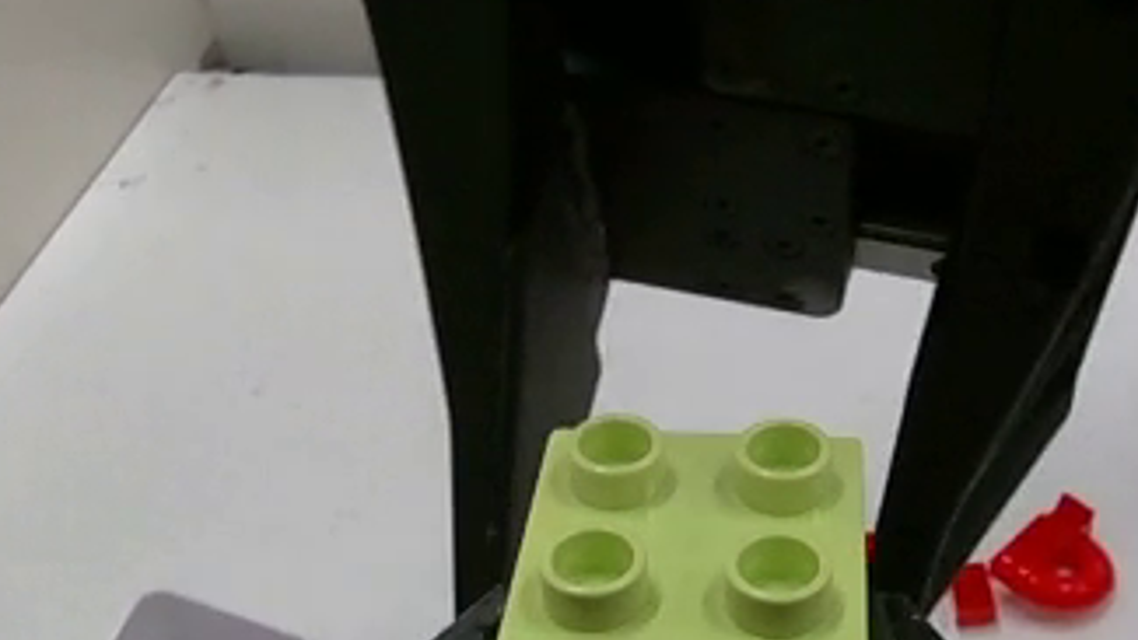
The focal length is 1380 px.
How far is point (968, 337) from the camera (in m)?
0.166
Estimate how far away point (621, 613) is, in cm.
11.7
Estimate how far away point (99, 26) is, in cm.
78.1
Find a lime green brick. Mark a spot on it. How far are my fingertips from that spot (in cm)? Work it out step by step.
Where the fingertips would meet: at (691, 620), depth ~ 14.9 cm
Lime green brick: at (684, 624), depth ~ 11.7 cm
Forward = object depth - fingertip depth = 11.7 - 14.9 = -3.2 cm
Right of the fingertips ~ 0.1 cm
Down from the fingertips ~ -0.3 cm
Straight-line distance = sqrt(forward**2 + right**2 + down**2) = sqrt((-3.2)**2 + 0.1**2 + (-0.3)**2) = 3.2 cm
